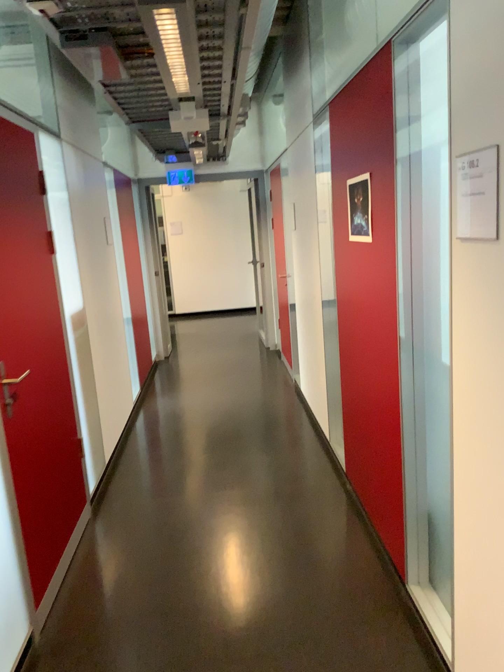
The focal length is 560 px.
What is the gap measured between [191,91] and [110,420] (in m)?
2.28

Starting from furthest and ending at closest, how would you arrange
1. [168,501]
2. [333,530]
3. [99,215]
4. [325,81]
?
1. [99,215]
2. [325,81]
3. [168,501]
4. [333,530]

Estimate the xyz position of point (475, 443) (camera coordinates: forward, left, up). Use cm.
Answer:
(153, -62, -32)

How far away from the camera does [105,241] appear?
4.22 metres

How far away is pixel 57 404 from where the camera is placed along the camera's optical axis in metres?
2.79

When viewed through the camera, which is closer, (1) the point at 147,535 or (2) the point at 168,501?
(1) the point at 147,535

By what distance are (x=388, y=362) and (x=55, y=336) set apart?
1.64 metres

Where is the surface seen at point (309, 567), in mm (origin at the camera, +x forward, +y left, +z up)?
(2568, -271, -1098)

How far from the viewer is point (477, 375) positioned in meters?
1.48

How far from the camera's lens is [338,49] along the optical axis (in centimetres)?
339

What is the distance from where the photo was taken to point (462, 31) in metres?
1.31

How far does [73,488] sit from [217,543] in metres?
0.81

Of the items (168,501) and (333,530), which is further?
(168,501)

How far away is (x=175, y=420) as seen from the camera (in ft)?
15.3

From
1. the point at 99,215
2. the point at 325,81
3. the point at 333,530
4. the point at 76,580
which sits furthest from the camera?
the point at 99,215

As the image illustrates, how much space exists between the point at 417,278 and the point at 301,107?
2.25 m

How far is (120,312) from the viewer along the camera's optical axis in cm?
448

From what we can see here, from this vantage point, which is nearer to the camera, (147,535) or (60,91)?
(147,535)

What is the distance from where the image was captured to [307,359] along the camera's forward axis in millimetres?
4410

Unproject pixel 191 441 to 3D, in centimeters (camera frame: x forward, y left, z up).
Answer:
(419, 45, -84)

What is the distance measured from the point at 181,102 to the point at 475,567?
2773mm

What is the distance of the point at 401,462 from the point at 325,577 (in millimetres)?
692

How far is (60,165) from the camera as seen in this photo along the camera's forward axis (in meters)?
3.27
